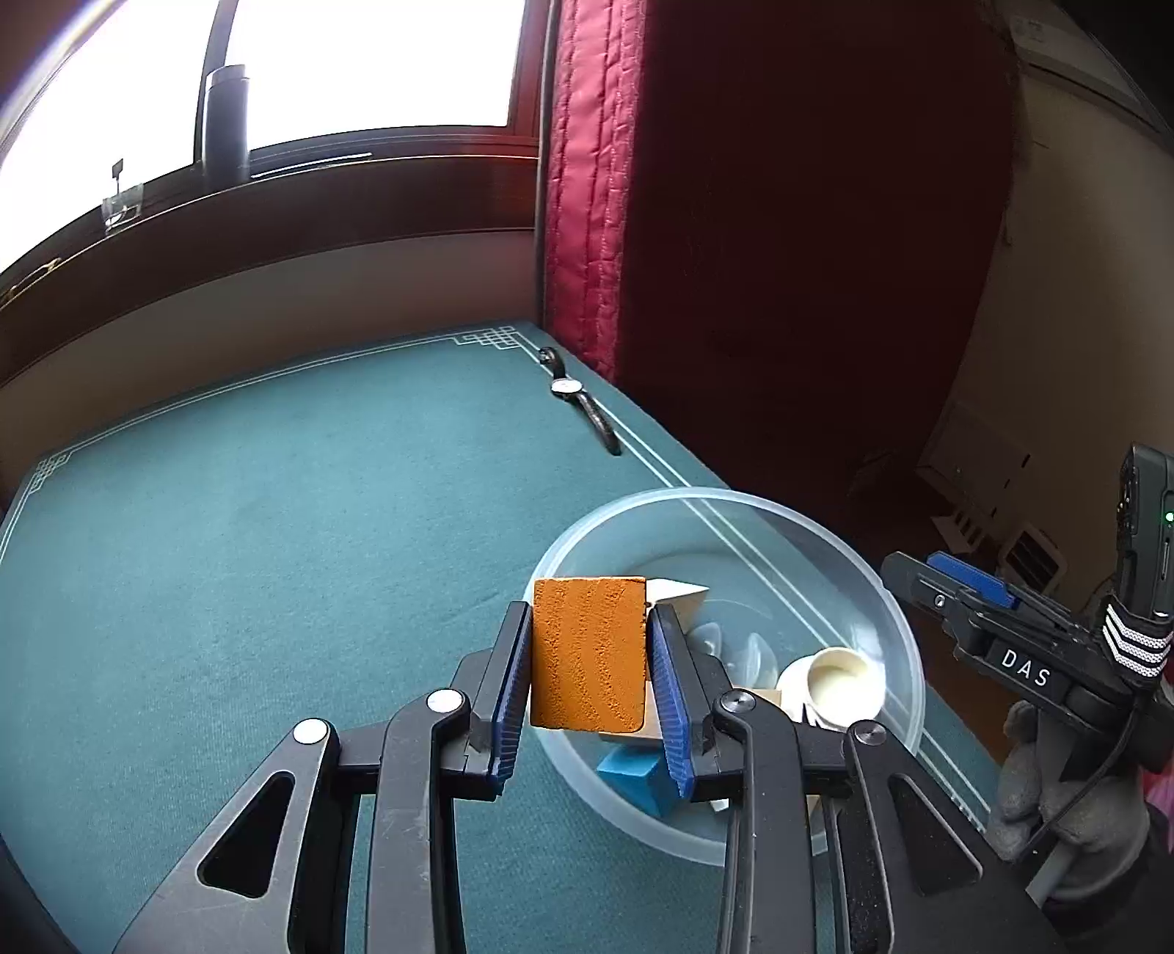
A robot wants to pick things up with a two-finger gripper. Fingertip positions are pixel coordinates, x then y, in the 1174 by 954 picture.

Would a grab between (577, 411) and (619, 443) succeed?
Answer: No

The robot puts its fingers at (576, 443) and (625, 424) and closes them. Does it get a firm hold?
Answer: Yes

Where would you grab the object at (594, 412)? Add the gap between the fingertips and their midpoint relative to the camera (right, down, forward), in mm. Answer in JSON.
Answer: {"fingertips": [[567, 421], [617, 420]], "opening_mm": 46, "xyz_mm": [5, -67, 398]}

